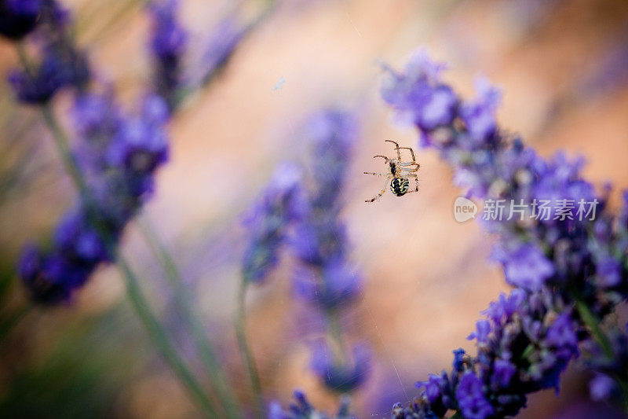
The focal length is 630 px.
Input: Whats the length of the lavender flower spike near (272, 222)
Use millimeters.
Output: around 32 millimetres
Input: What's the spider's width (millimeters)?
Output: around 14 millimetres
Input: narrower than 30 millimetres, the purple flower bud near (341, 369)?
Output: yes
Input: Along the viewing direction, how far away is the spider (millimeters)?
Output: around 171 millimetres
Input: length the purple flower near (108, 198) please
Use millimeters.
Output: around 63 millimetres
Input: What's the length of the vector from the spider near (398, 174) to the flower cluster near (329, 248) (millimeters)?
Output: around 28 millimetres
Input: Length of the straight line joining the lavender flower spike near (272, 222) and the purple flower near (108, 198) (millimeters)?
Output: around 46 millimetres
